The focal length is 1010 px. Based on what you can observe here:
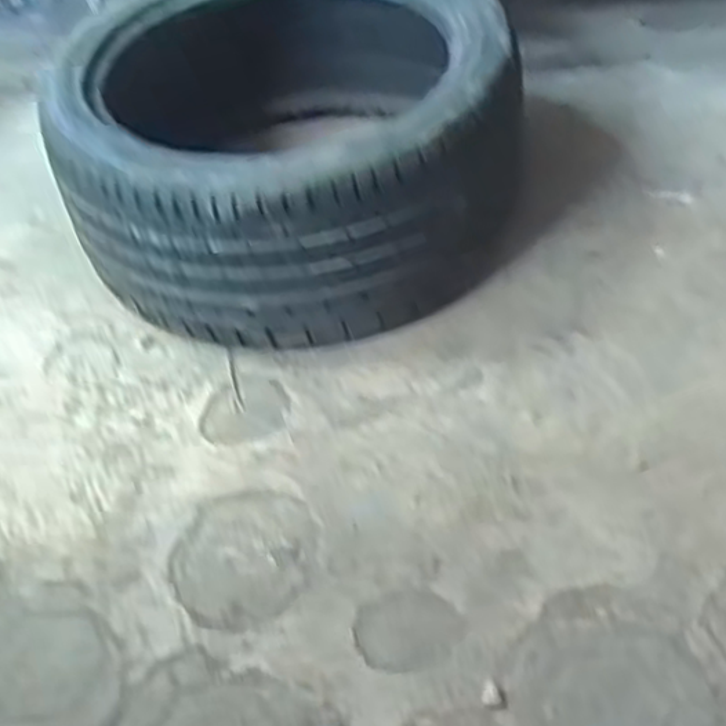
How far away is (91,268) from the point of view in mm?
1344

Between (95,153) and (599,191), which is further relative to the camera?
(599,191)

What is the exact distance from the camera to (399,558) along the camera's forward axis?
1.032 m

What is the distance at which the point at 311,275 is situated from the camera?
118.1cm

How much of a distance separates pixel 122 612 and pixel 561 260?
0.714 metres

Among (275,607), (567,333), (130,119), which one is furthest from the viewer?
(130,119)

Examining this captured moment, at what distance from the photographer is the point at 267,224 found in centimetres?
112.1

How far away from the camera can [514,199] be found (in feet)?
4.301

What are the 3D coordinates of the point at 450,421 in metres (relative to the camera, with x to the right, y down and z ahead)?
(0.105, 0.070, 1.196)

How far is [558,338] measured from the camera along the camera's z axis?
4.116ft

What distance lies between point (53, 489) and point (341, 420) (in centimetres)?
33.7

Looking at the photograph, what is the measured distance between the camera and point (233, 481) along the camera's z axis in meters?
1.130

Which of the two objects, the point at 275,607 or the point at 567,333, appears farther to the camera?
the point at 567,333

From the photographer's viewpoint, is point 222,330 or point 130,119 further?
point 130,119

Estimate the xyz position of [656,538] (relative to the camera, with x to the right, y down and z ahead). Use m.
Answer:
(0.305, 0.183, 1.039)

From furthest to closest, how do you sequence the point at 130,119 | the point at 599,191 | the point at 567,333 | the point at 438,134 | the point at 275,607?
1. the point at 130,119
2. the point at 599,191
3. the point at 567,333
4. the point at 438,134
5. the point at 275,607

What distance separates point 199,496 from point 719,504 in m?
0.560

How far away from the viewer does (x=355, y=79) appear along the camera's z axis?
1604 mm

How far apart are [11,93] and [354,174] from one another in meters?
1.021

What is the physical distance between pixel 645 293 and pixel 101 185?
68.4 centimetres

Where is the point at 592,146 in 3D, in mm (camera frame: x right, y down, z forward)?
(341, -320, 1492)

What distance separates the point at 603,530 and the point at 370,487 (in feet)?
0.837

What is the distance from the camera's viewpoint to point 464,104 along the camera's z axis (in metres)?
1.172
